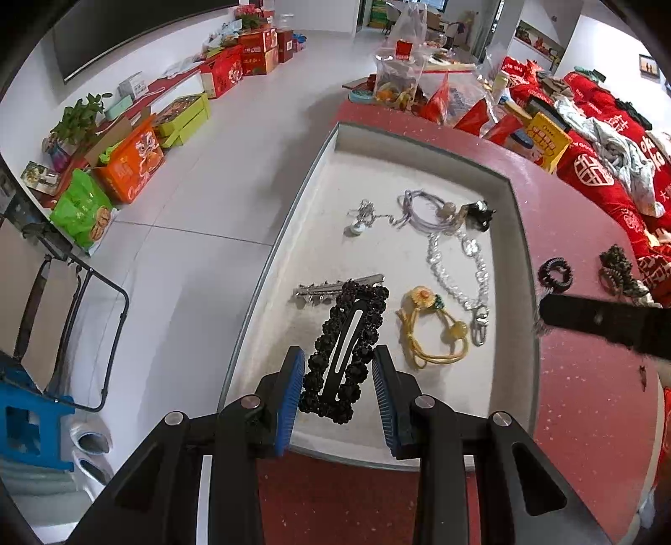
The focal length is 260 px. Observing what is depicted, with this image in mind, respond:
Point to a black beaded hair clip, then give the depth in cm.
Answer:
(345, 348), 12.6 cm

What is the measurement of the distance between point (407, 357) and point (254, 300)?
0.362 ft

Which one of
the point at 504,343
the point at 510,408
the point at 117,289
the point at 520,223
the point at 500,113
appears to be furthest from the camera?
the point at 117,289

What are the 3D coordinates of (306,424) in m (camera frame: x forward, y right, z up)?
(0.150, -0.020, -0.090)

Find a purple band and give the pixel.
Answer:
(424, 209)

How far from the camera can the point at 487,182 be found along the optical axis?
24.9 centimetres

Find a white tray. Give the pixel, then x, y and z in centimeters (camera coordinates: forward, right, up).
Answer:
[419, 167], at (26.1, 9.3, 13.6)

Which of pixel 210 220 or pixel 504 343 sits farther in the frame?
pixel 210 220

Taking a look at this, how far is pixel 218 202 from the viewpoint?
0.928 meters

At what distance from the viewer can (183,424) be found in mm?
61

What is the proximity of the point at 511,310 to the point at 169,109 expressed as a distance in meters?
1.754

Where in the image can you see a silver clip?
[335, 287]

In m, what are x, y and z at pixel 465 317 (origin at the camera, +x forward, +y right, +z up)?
(0.191, 0.104, -0.025)

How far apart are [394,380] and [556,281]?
258 mm

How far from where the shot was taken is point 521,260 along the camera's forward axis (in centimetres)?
19.8

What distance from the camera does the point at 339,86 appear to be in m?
1.504

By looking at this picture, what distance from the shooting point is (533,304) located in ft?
0.562

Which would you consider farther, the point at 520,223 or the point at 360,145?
the point at 360,145

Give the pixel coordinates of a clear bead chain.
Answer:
[461,268]

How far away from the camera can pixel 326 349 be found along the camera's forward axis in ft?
0.407

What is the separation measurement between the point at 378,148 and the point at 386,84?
53.2cm

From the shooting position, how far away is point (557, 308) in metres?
0.102

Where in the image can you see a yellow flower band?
(434, 330)
